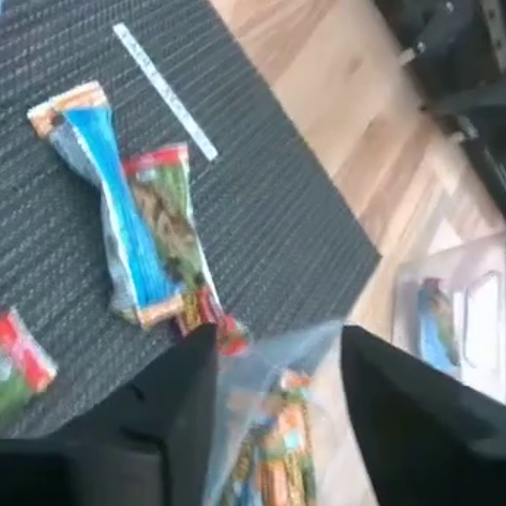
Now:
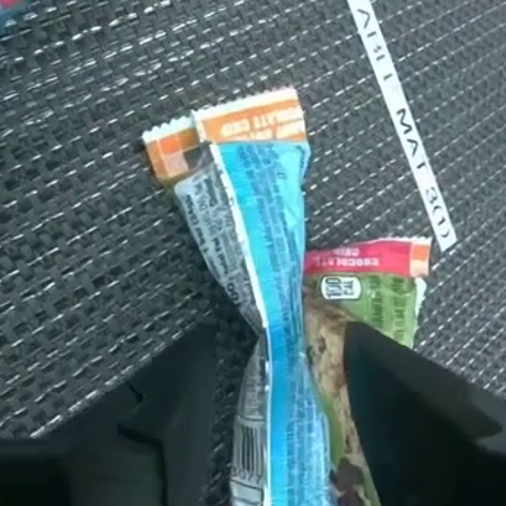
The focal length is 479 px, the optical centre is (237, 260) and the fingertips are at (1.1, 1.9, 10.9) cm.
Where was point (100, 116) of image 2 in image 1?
[4, 108]
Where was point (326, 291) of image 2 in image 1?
[139, 178]
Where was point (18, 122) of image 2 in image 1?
out of view
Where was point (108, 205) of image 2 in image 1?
[16, 151]
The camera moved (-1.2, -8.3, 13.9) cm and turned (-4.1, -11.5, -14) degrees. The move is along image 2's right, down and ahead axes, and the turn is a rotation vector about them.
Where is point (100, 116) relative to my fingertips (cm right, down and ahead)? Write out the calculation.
Match in image 1: (4, 108)
Lens distortion: small
Without the rotation = (4, 108) rotated by (4.1, 11.5, 14) degrees = (153, 42)
Shift in y = 42 - 116 = -74 px
Pixels from centre = 42 - 260 = -218 px
Depth = (focal length * move down - pixels from centre * move ahead) / shift = (479 * (-8.3) - (-218) * 13.9) / (-74) = (-3975.7 - (-3030.2)) / (-74) = -945.5 / (-74) = 12.8 cm
Right of the camera = (x - centre x) * depth / focal length = (100 - 237) * 12.8 / 479 = -3.7 cm
Down from the camera = (y - centre y) * depth / focal length = (116 - 260) * 12.8 / 479 = -3.8 cm
Offset = (right, down, depth) - fingertips = (-3.7, -3.8, 12.8) - (1.1, 1.9, 10.9) = (-4.8, -5.7, 1.9) cm
If I closed now, would that point be between the fingertips? no
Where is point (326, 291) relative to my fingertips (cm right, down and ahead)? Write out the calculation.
Match in image 1: (139, 178)
Lens distortion: small
Without the rotation = (139, 178) rotated by (4.1, 11.5, 14) degrees = (262, 134)
Shift in y = 134 - 291 = -157 px
Pixels from centre = 134 - 260 = -126 px
Depth = (focal length * move down - pixels from centre * move ahead) / shift = (479 * (-8.3) - (-126) * 13.9) / (-157) = (-3975.7 - (-1751.4)) / (-157) = -2224.3 / (-157) = 14.2 cm
Right of the camera = (x - centre x) * depth / focal length = (326 - 237) * 14.2 / 479 = 2.6 cm
Down from the camera = (y - centre y) * depth / focal length = (291 - 260) * 14.2 / 479 = 0.9 cm
Offset = (right, down, depth) - fingertips = (2.6, 0.9, 14.2) - (1.1, 1.9, 10.9) = (1.5, -1.0, 3.3) cm
If I closed now, would that point be between the fingertips? no
